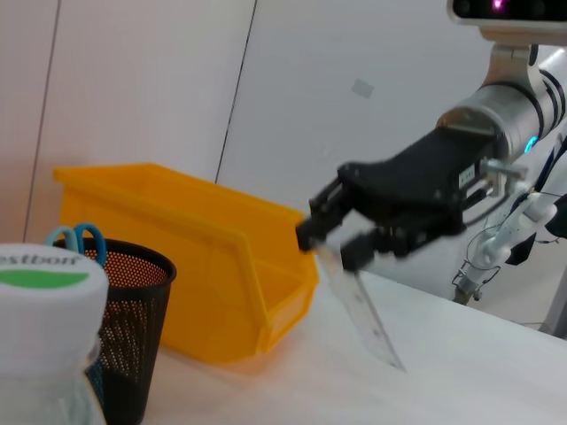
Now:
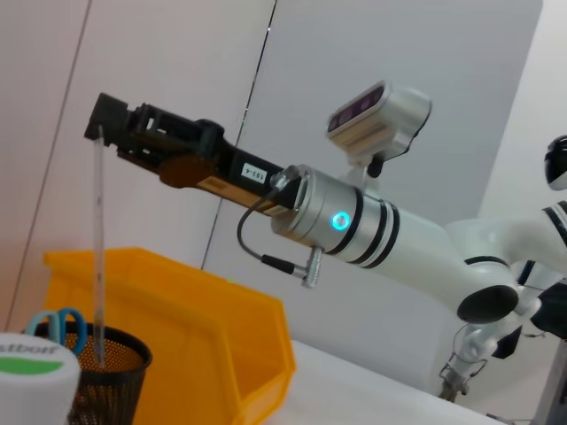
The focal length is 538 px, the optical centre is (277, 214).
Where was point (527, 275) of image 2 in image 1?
[545, 179]
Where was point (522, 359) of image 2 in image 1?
[534, 266]
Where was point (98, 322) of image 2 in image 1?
[117, 238]
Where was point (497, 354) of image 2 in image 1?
[510, 261]
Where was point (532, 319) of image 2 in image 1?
[546, 225]
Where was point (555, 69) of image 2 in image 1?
out of view
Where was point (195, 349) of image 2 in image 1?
[218, 262]
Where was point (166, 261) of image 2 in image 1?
[180, 176]
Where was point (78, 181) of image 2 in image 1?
[82, 93]
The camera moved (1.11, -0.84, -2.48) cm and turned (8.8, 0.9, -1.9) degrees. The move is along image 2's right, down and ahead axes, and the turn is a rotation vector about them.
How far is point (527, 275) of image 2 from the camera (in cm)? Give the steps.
Match in image 1: (545, 179)
Lens distortion: small
Without the rotation = (545, 179) rotated by (-8.8, -0.9, 1.9) degrees = (535, 270)
Disparity in x = 535 - 527 = 8 px, too small to triangulate
Depth by eye ≈ 188.7 cm
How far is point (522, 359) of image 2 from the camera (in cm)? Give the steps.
Match in image 1: (534, 266)
Lens distortion: small
Without the rotation = (534, 266) rotated by (-8.8, -0.9, 1.9) degrees = (528, 359)
Disparity in x = 528 - 522 = 6 px, too small to triangulate
Depth by eye ≈ 252.5 cm
